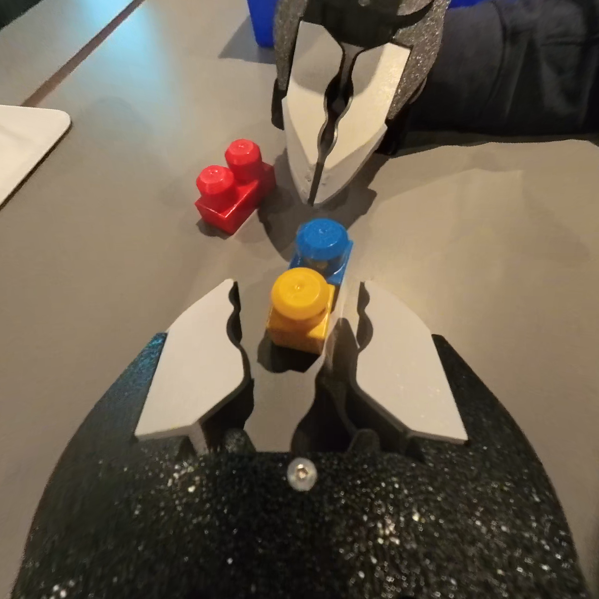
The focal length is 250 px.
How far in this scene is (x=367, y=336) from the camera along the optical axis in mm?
94

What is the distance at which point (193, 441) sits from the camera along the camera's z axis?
62mm

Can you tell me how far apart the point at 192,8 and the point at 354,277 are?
0.50 metres

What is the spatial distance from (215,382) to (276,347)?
0.09 metres

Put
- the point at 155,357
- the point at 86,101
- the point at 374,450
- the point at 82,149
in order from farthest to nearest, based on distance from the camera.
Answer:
the point at 86,101
the point at 82,149
the point at 155,357
the point at 374,450

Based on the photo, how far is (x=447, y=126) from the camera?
0.23 metres

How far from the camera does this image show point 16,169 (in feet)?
0.78

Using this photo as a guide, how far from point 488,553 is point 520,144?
316mm

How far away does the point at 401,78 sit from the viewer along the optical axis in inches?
5.38

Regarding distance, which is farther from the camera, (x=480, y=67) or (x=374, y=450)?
(x=480, y=67)

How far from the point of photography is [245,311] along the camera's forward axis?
17.4cm

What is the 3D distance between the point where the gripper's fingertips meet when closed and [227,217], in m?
0.09

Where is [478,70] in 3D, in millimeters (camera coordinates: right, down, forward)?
(142, -182, 199)

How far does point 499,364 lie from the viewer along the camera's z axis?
15.3 centimetres

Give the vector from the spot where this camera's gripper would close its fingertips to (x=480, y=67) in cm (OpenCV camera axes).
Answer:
(14.3, -17.4, 5.4)

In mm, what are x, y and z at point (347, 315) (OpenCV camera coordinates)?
(32, 11, 170)

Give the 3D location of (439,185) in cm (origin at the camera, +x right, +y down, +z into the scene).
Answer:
(11.9, -9.7, 21.5)

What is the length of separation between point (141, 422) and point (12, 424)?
6.41 inches

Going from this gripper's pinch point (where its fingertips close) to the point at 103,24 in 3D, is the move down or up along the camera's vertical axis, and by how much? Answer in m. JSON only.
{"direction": "up", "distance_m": 0.389}

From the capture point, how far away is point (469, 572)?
3.9 cm

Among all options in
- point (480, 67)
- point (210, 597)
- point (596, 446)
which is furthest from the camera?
point (480, 67)

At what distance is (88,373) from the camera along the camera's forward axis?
0.525 feet

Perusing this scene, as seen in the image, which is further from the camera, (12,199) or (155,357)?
(12,199)

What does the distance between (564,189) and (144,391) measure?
1.041 feet

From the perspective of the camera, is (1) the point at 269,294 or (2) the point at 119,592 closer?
(2) the point at 119,592

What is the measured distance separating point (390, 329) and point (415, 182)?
0.591 feet

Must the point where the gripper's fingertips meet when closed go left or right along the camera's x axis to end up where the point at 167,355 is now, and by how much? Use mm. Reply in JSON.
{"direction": "left", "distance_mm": 43}
